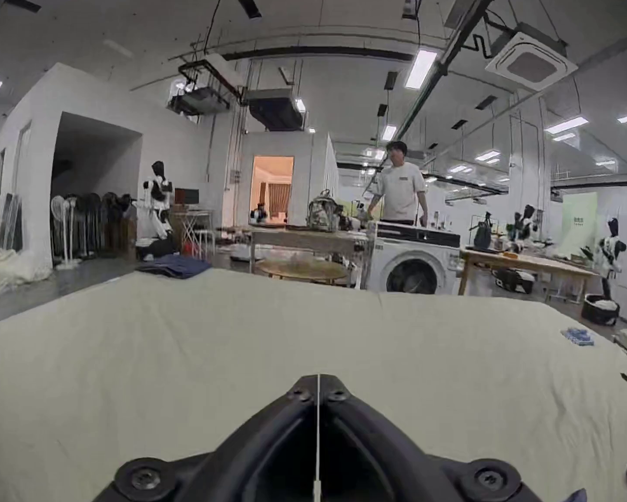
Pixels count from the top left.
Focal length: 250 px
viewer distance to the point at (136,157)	397.9 cm
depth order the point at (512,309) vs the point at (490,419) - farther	the point at (512,309)
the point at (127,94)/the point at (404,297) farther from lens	the point at (127,94)
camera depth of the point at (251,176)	663.7 cm
